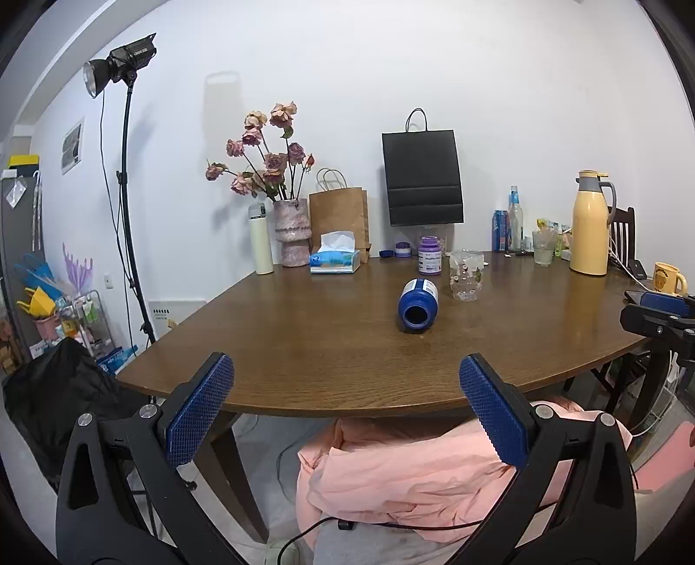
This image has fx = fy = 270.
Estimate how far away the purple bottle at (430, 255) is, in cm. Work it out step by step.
Physical size ≈ 10.1 cm
Edges: (430, 236), (430, 274)
Size in pixels = 274 - 236 = 38 px
Depth = focal length · physical size / size in pixels = 270 · 10.1 / 38 = 71.8 cm
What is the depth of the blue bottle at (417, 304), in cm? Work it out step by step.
Physical size ≈ 6.0 cm
Edges: (398, 304), (437, 304)
Size in pixels = 437 - 398 = 39 px
Depth = focal length · physical size / size in pixels = 270 · 6.0 / 39 = 41.5 cm
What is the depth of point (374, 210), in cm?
97.4
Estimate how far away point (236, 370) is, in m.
0.323
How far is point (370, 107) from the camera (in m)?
0.867
